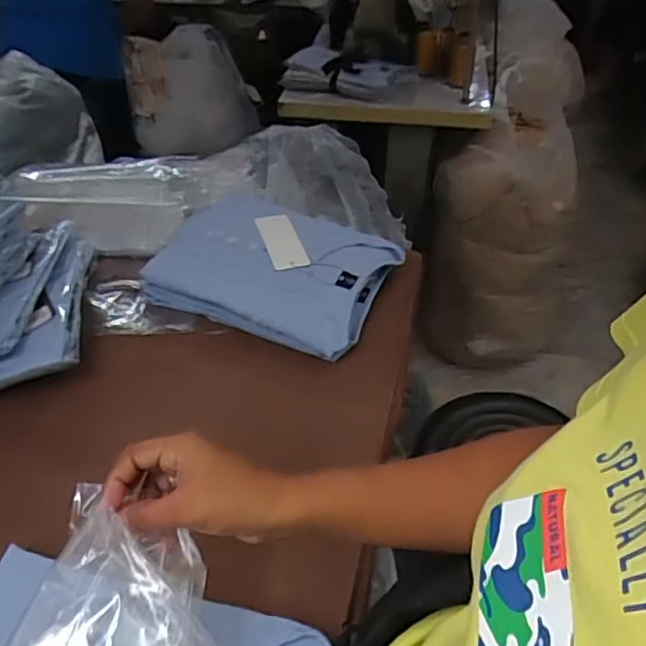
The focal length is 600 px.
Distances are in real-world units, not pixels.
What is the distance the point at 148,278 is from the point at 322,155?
1.268ft

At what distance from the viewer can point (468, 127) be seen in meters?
1.479

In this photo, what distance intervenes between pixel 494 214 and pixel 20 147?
1.027 metres

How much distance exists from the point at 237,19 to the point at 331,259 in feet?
4.609

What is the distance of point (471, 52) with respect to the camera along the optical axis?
152.5 centimetres

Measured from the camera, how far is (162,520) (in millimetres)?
390

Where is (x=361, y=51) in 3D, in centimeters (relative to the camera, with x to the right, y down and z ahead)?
(9.6, -67.3, 148.5)

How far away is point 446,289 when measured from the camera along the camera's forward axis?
1606 mm

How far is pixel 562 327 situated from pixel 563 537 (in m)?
1.675

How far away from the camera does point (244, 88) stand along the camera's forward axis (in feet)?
6.346

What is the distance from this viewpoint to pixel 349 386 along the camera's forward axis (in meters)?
0.660

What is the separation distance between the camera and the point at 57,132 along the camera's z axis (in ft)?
3.504

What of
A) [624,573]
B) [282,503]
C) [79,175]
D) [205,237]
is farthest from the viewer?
[79,175]

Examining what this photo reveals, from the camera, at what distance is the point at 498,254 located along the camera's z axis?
1.528 meters

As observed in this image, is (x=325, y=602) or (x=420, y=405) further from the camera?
(x=420, y=405)

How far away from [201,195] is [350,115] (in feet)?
2.308

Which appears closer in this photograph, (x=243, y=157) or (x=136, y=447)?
(x=136, y=447)

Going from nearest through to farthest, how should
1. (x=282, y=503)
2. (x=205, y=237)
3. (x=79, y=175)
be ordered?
(x=282, y=503) < (x=205, y=237) < (x=79, y=175)

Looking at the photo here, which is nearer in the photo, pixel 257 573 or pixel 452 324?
pixel 257 573

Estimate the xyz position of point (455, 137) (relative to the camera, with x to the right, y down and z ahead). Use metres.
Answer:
(0.336, -0.469, 1.511)

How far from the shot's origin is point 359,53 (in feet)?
4.872

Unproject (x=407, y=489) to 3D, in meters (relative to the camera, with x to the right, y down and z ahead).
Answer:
(0.057, 0.112, 0.405)

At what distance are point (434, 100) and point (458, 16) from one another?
278 millimetres
